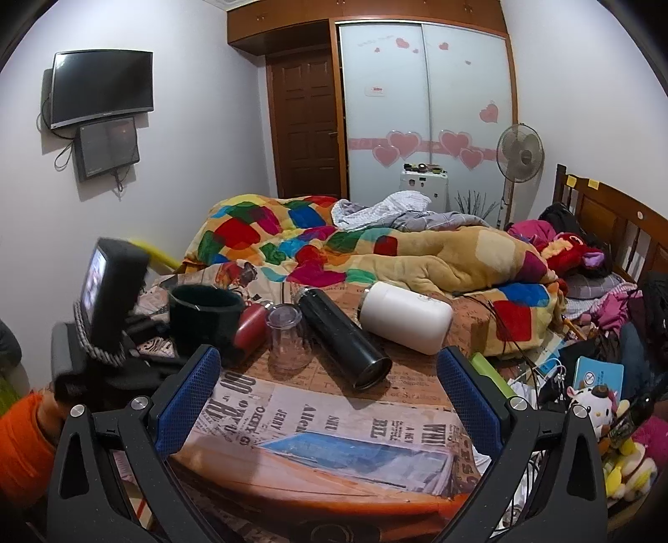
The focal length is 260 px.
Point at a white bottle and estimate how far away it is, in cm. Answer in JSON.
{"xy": [405, 318], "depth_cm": 35.1}
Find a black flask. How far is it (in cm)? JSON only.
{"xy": [340, 336], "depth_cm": 34.7}
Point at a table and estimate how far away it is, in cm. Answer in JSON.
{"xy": [334, 422], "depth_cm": 29.5}
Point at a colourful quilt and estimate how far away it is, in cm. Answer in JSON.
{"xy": [334, 247], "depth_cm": 90.0}
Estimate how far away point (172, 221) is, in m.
1.507
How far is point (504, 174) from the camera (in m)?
1.346
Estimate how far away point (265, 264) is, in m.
0.838
